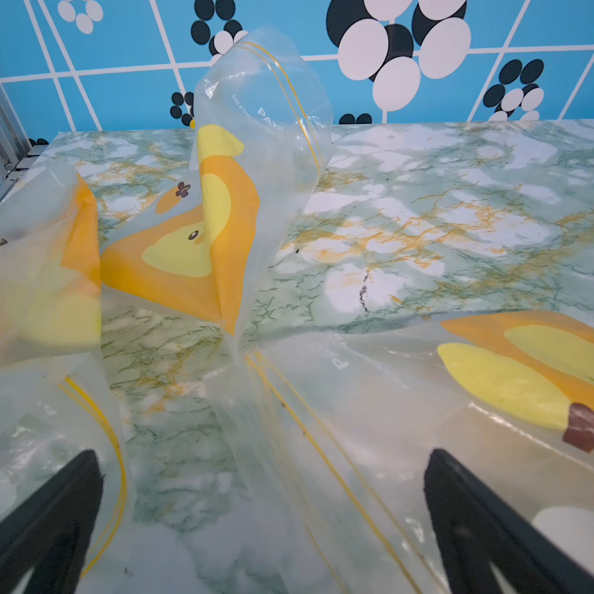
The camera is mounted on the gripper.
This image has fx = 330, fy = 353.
Need the left-right offset of the bag at pixel (191,254) wrt the fingertips. Round it.
left 4 centimetres
I'd like the distance from the camera to the bag at pixel (191,254). Round it.
19 centimetres
